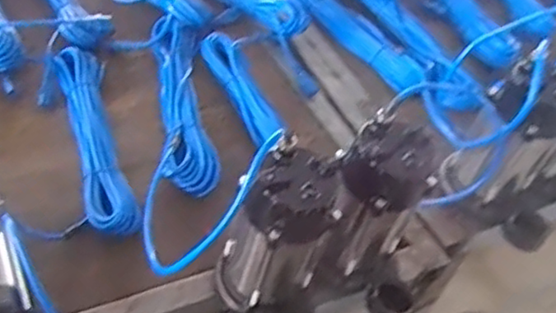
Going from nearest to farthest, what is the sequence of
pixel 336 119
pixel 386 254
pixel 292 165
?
1. pixel 292 165
2. pixel 386 254
3. pixel 336 119

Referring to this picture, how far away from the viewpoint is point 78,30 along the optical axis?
100.5 cm

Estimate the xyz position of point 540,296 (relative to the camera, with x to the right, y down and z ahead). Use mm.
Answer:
(696, 371, 1874)

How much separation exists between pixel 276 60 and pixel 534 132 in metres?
0.411

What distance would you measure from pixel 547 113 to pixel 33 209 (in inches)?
26.31

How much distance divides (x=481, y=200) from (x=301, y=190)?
0.388 metres

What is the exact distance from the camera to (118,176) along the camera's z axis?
0.846 metres

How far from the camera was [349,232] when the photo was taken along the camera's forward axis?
80.3 cm

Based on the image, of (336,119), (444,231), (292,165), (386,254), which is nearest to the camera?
(292,165)

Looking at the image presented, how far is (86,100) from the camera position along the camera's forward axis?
3.088 feet

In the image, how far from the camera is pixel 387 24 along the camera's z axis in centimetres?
119.9

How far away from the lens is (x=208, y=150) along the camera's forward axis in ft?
3.010

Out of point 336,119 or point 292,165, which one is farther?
point 336,119

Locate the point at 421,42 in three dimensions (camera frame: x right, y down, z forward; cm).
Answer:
(25.7, -21.0, 120.0)

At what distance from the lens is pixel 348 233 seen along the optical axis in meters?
0.804

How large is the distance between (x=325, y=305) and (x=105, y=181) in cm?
32.9

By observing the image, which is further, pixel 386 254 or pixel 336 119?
pixel 336 119

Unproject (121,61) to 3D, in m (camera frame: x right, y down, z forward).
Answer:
(-0.258, -0.157, 1.018)

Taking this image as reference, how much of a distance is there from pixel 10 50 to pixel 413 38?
2.336 feet

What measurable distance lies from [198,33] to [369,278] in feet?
1.654

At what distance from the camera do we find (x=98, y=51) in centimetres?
102.3

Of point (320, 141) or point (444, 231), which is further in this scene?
point (320, 141)

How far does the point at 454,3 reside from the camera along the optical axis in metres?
1.311
